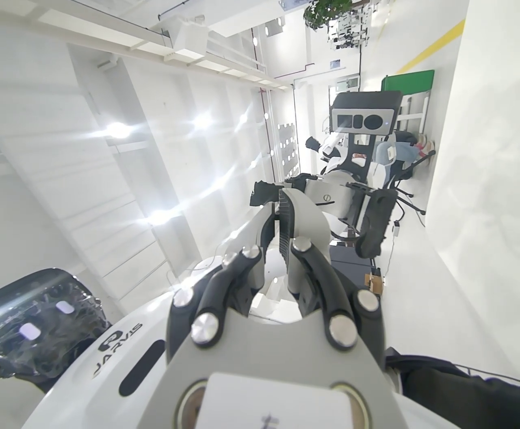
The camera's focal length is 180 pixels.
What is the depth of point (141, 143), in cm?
398.5
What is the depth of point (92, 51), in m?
3.35
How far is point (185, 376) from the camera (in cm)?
5.0
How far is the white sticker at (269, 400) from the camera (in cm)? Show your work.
Real size ≈ 3.6 cm
Endpoints: (203, 400), (349, 400)
Size in the image = 349 - 203 = 146 px
Distance from the camera = focal length × real size / size in the image = 180 × 3.6 / 146 = 4.4 cm
